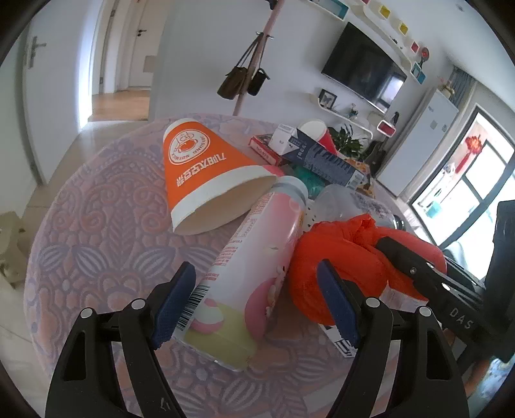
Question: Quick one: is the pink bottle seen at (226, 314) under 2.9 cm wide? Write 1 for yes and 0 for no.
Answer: 0

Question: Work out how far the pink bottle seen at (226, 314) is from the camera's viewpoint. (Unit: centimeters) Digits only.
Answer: 9.3

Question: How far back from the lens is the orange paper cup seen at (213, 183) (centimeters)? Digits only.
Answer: 15.3

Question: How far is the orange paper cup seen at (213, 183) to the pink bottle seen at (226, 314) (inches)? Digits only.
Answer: 3.9

